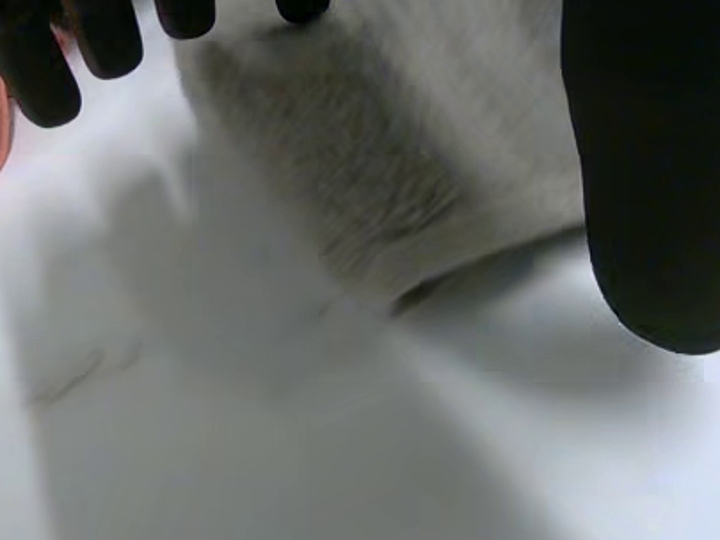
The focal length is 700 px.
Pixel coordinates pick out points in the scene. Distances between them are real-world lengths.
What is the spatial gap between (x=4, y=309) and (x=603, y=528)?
0.154 meters

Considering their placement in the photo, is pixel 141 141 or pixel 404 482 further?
pixel 141 141

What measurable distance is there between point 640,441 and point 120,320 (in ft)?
0.411

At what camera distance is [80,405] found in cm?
16.5

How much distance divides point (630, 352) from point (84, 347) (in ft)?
0.430

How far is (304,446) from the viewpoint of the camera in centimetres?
15.6

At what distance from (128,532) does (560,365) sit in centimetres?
10.2

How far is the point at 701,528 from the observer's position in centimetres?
14.2

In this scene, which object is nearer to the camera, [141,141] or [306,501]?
[306,501]

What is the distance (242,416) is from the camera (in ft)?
0.527

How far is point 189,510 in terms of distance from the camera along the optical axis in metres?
0.151

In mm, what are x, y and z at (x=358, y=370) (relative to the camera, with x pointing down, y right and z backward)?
(23, -1, -164)

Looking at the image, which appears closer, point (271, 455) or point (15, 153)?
point (271, 455)

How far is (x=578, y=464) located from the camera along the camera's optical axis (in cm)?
15.0

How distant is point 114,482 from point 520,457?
0.089 meters

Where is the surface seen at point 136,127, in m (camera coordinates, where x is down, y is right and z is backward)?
(-0.046, -0.072, -0.217)

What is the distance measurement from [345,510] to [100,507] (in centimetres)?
5.5

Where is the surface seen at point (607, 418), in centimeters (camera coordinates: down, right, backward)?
(3.2, 5.3, -15.4)

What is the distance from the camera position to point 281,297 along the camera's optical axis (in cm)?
17.6

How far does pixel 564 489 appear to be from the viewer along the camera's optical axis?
0.147 m

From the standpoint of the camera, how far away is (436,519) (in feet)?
0.478
